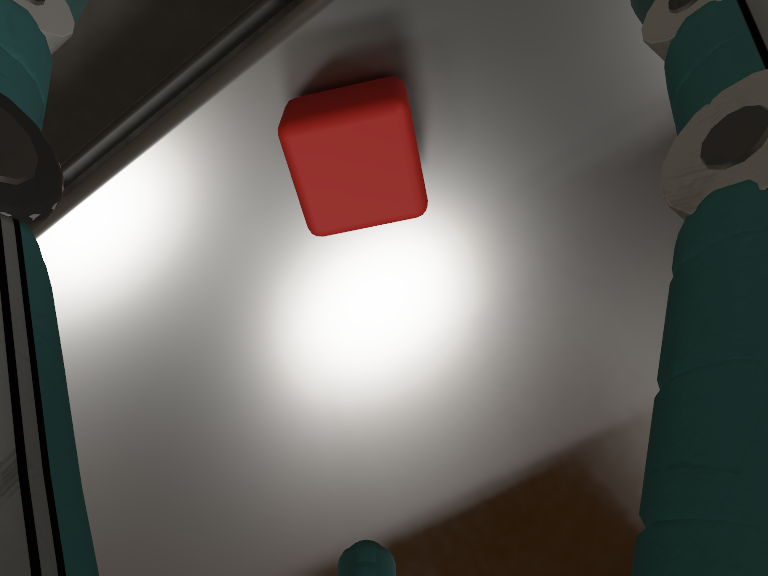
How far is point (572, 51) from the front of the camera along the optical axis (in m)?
0.342

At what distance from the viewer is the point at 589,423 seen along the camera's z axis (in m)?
0.506

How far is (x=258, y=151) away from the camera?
0.369 metres

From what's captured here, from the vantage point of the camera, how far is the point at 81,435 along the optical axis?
49.9 centimetres

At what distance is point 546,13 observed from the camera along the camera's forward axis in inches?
13.00

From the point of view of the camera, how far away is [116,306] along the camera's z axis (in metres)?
0.429

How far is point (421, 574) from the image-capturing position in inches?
24.47

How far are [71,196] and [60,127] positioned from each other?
0.978 meters

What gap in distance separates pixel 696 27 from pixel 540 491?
21.00 inches

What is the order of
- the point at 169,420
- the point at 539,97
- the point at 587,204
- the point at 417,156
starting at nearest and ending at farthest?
the point at 417,156, the point at 539,97, the point at 587,204, the point at 169,420

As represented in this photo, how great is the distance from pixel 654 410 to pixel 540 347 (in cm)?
41.7

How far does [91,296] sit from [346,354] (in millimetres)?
182

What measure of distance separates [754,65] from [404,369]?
1.354ft

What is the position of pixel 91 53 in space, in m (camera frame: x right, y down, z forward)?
(-0.542, -0.435, 1.141)

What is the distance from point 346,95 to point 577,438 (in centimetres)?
34.8

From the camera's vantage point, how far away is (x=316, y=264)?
0.414 metres

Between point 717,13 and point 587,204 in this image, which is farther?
point 587,204

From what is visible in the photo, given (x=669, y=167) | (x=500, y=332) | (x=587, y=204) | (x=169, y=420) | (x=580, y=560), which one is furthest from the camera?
(x=580, y=560)

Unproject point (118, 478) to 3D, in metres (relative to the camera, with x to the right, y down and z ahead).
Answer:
(-0.228, 0.164, 0.529)

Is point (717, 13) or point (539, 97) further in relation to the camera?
point (539, 97)

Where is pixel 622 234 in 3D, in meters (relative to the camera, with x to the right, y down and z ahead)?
(0.158, -0.035, 0.407)

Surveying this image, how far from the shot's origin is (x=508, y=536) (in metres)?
0.590

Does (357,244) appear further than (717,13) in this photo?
Yes
